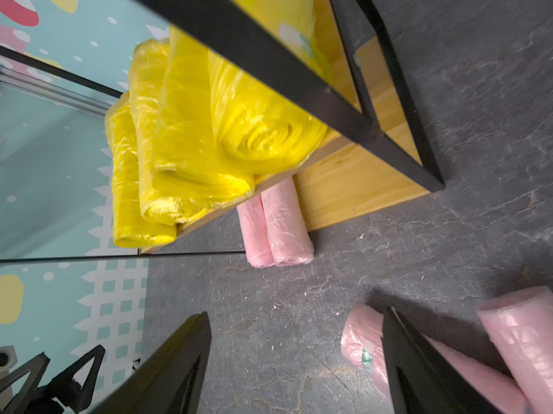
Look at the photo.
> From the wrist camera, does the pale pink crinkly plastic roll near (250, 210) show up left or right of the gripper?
Left.
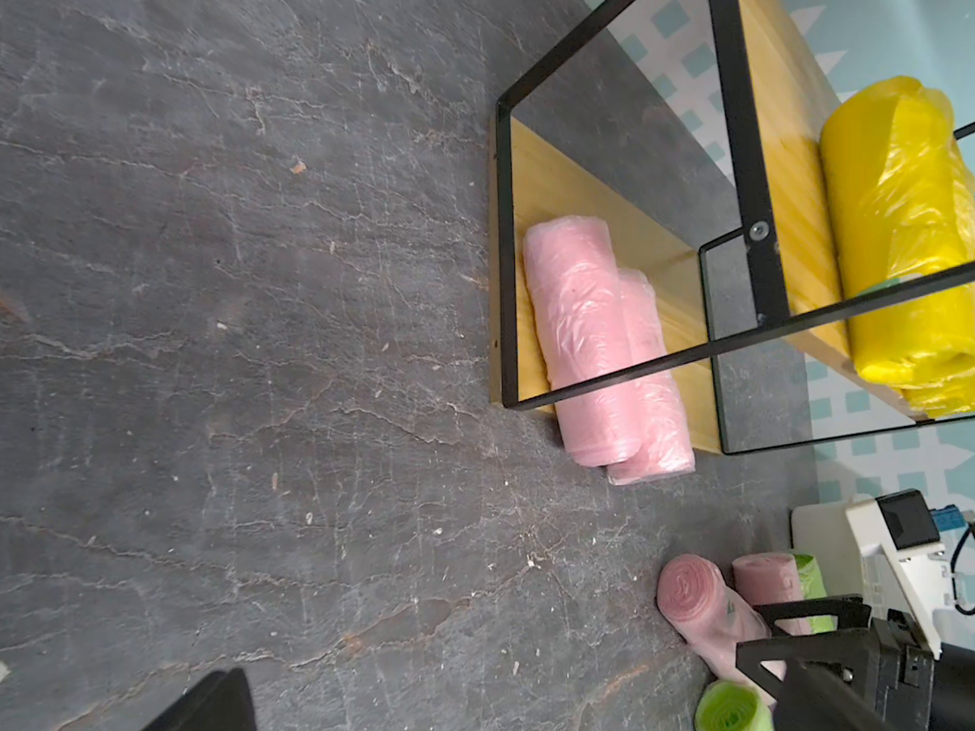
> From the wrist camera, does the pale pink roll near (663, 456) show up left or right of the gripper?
Right.
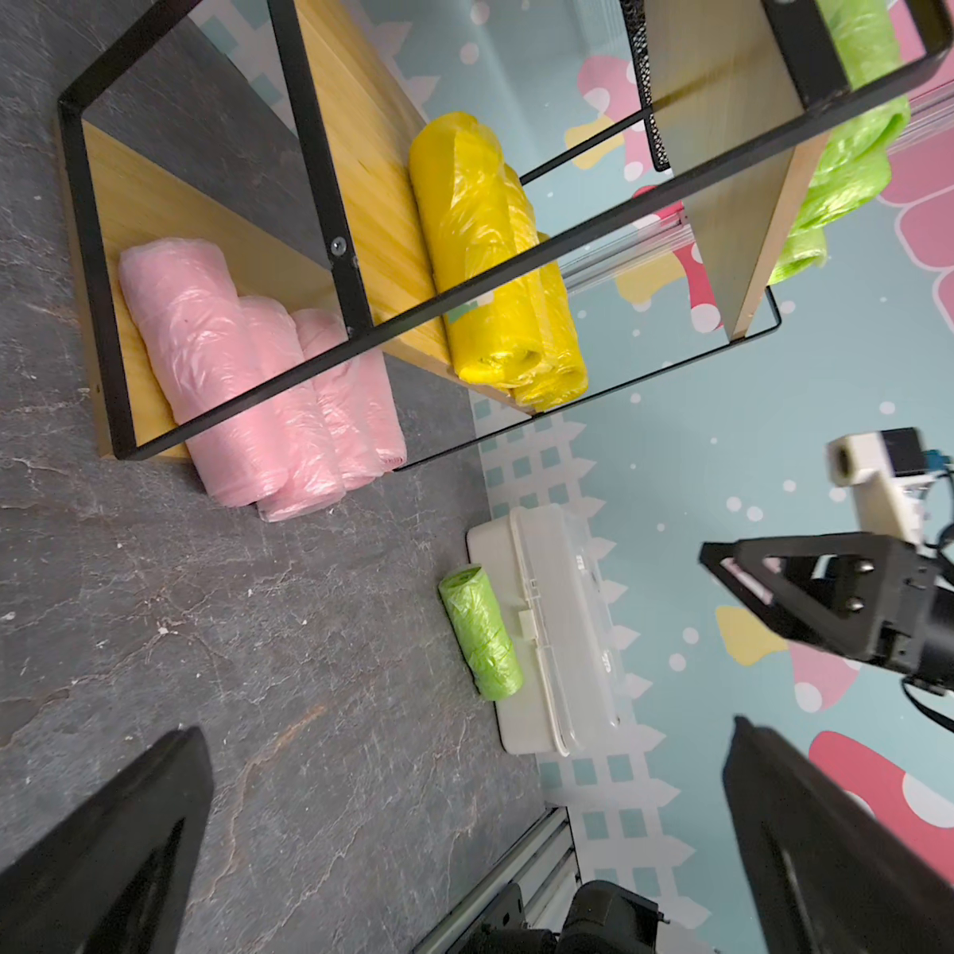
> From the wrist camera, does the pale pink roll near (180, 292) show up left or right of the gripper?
Left.
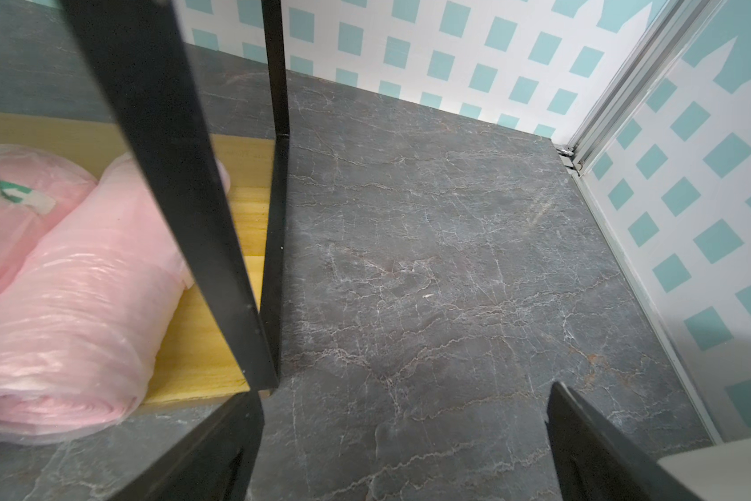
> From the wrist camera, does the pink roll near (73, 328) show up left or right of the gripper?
Left.
